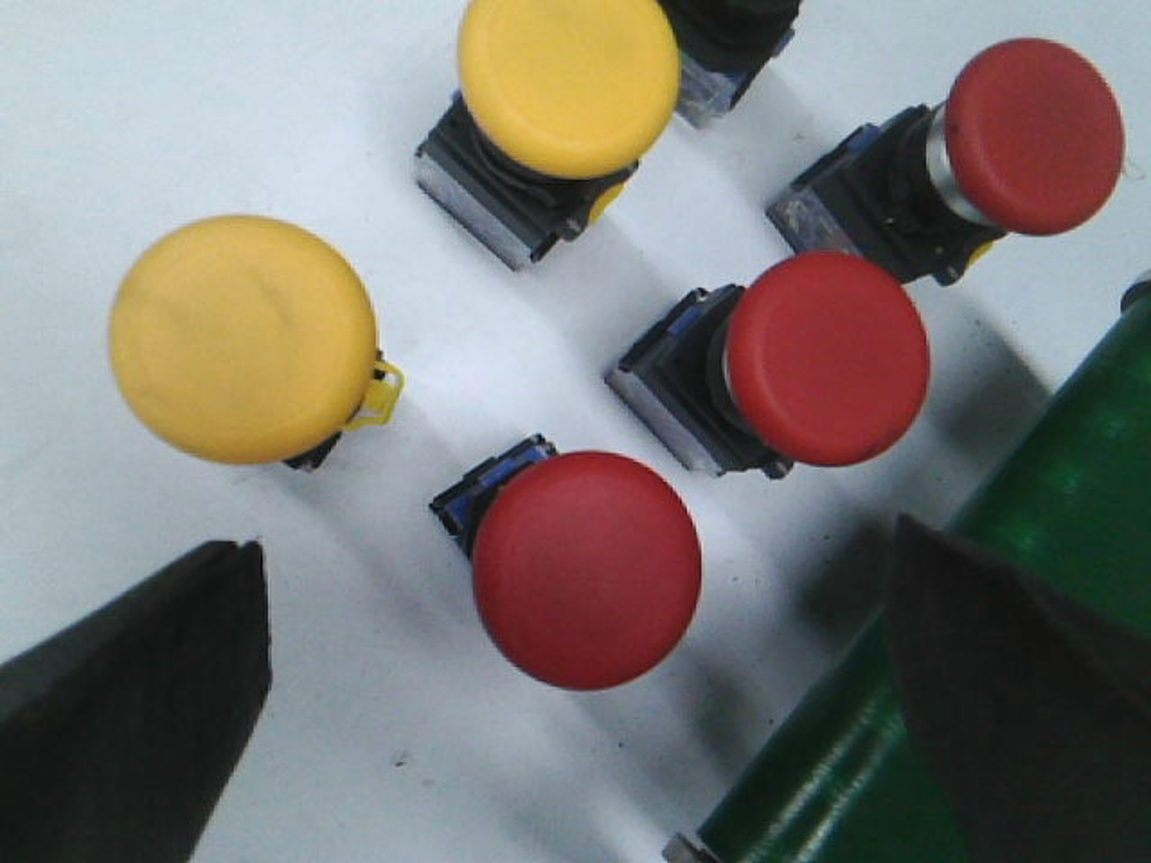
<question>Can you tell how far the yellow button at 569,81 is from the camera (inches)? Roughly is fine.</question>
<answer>6 inches, roughly.</answer>
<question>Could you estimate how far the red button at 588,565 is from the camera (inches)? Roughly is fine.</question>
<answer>Approximately 6 inches.</answer>
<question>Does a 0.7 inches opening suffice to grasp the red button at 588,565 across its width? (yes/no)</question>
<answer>no</answer>
